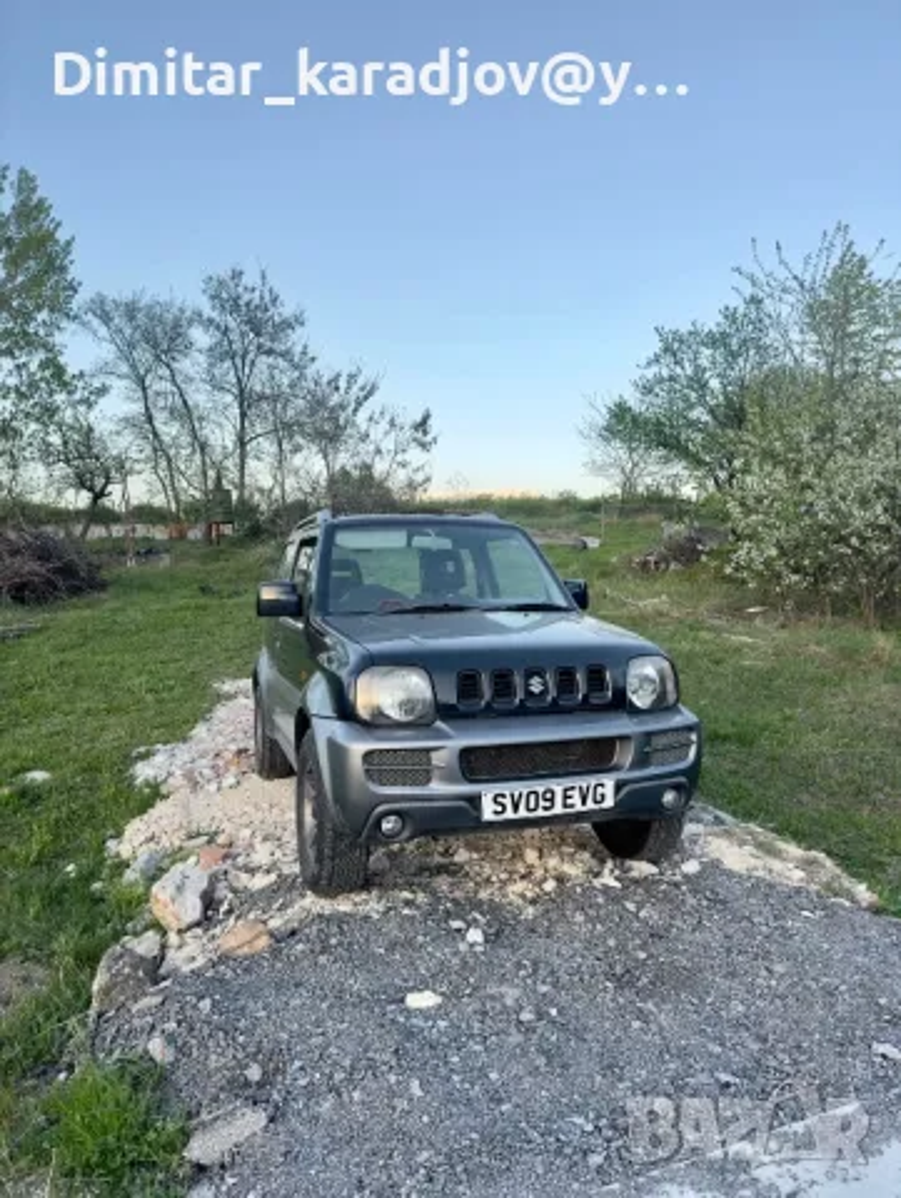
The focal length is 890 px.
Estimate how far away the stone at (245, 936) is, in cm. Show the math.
Endpoints: (218, 945), (269, 932)
Real size ≈ 20.7 cm
Size in the image = √((269 − 218)² + (945 − 932)²) = 53 px
Distance from the camera = focal length × real size ÷ size in the image = 890 × 20.7 ÷ 53 = 347.6 cm
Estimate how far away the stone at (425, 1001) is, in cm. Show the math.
Endpoints: (404, 1002), (442, 998)
Real size ≈ 13.3 cm
Size in the image = √((442 − 404)² + (1002 − 998)²) = 38 px
Distance from the camera = focal length × real size ÷ size in the image = 890 × 13.3 ÷ 38 = 311.5 cm
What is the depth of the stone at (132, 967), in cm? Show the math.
Endpoints: (159, 933), (95, 1014)
Real size ≈ 40.1 cm
Size in the image = √((159 − 95)² + (1014 − 933)²) = 103 px
Distance from the camera = focal length × real size ÷ size in the image = 890 × 40.1 ÷ 103 = 346.5 cm
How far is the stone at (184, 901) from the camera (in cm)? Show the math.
Endpoints: (180, 862), (180, 932)
Real size ≈ 30.6 cm
Size in the image = 932 − 862 = 70 px
Distance from the camera = focal length × real size ÷ size in the image = 890 × 30.6 ÷ 70 = 389.1 cm
